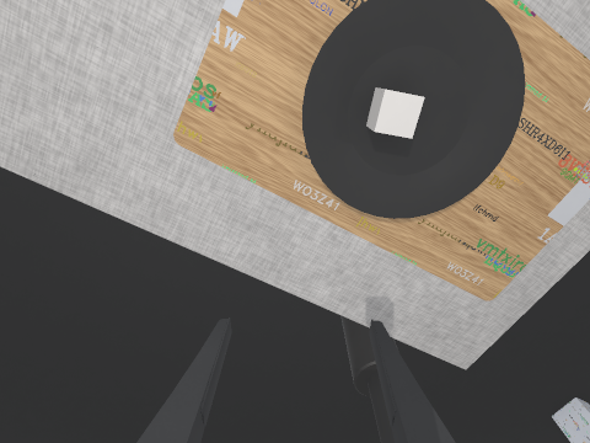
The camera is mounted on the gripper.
The estimated distance from the cube at x=395, y=112 to the plate at x=454, y=116 is 3.7 inches.
The estimated distance from the spot at pixel x=309, y=23 to the spot at pixel x=15, y=27 is 11.7 inches.
The estimated distance from the spot at pixel x=338, y=147 to the spot at pixel x=285, y=11 is 5.9 inches.
The estimated distance from the spot at pixel x=482, y=138 to the spot at pixel x=547, y=62 is 4.1 inches.
The distance from the camera to the spot at pixel x=80, y=243 comes out to 50.0 inches.
The plate at x=454, y=116 has a depth from the camera of 14.6 inches.
The camera is separated from the cube at x=395, y=112 by 12.9 inches.
